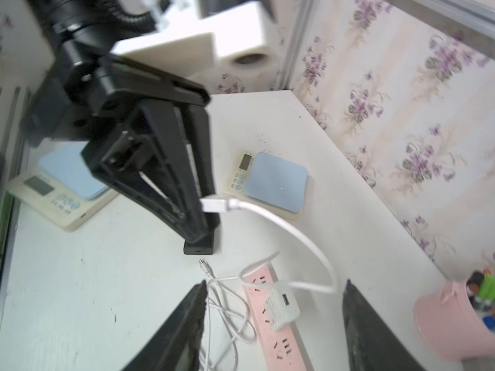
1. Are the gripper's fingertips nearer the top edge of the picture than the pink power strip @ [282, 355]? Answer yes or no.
yes
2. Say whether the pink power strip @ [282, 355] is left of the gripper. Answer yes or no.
no
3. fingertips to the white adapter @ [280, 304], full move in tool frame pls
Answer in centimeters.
right 1.1 cm, down 18.9 cm, forward 12.5 cm
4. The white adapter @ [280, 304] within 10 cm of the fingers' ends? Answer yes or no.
no
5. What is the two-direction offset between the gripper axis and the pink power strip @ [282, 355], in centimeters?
right 1.5 cm, down 26.0 cm
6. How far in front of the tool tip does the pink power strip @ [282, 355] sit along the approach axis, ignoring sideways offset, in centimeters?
10.6 cm
